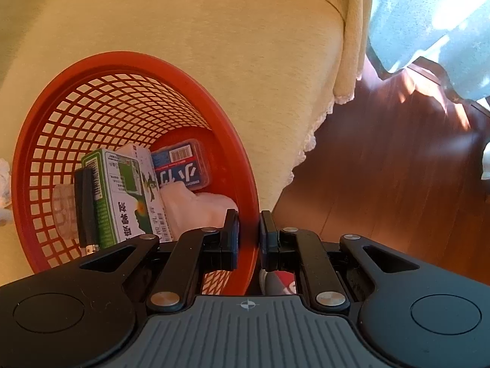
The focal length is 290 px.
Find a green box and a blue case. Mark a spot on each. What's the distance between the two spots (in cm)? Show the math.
Green box: pixel (124, 194), depth: about 23.1 cm
Blue case: pixel (182, 168), depth: about 30.7 cm
Offset across the image: about 4.2 cm
Depth offset = 30.7 - 23.1 = 7.6 cm
Straight-line distance = sqrt(offset across the image^2 + depth offset^2) = sqrt(4.2^2 + 7.6^2) = 8.7 cm
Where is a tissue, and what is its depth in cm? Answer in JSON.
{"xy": [3, 179], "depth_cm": 31.8}
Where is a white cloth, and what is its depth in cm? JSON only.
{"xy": [199, 206], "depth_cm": 29.0}
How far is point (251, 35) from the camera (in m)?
0.388
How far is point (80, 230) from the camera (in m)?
0.203
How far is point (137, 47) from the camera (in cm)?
38.9
